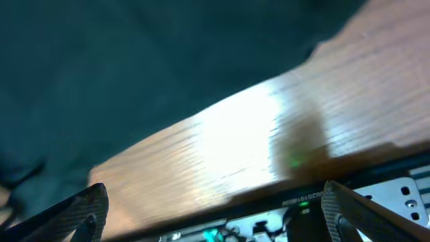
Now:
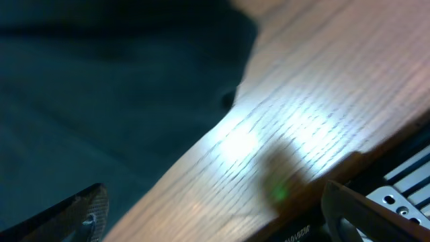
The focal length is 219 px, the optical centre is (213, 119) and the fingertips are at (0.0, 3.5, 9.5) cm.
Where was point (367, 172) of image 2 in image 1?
[393, 164]
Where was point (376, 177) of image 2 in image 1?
[401, 169]
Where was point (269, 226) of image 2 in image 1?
[279, 185]
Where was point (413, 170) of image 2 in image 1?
out of view
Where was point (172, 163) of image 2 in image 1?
[220, 98]
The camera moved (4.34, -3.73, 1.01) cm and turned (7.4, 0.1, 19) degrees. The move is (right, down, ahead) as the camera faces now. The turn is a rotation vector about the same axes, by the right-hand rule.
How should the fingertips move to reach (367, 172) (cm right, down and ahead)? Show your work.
Match in image 1: (393, 164)
Lens distortion: small
With the camera's turn undone = (393, 164) rotated by (-7.4, -0.1, -19) degrees = (405, 131)
Shift in y = 131 - 172 = -41 px
Pixels from centre = 131 - 119 = 12 px
Depth = (focal length · move down - pixels from centre · move ahead) / shift = (219 · (-3.73) - 12 · 1.01) / (-41) = (-816.87 - 12.12) / (-41) = -828.99 / (-41) = 20.2 cm
Right of the camera ≈ 14.5 cm
Down from the camera ≈ 4.9 cm
From the fingertips = (right, down, depth) - fingertips = (14.5, 4.9, 20.2) - (0.0, 3.5, 9.5) = (14.5, 1.4, 10.7) cm
If I closed now, would that point be between the fingertips? no
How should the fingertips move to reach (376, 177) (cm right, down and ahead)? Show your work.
Match in image 1: (401, 169)
Lens distortion: small
With the camera's turn undone = (401, 169) rotated by (-7.4, -0.1, -19) degrees = (415, 133)
Shift in y = 133 - 177 = -44 px
Pixels from centre = 133 - 119 = 14 px
Depth = (focal length · move down - pixels from centre · move ahead) / shift = (219 · (-3.73) - 14 · 1.01) / (-44) = (-816.87 - 14.14) / (-44) = -831.01 / (-44) = 18.9 cm
Right of the camera ≈ 14.3 cm
Down from the camera ≈ 5.0 cm
From the fingertips = (right, down, depth) - fingertips = (14.3, 5.0, 18.9) - (0.0, 3.5, 9.5) = (14.3, 1.5, 9.4) cm
If I closed now, would that point be between the fingertips? no
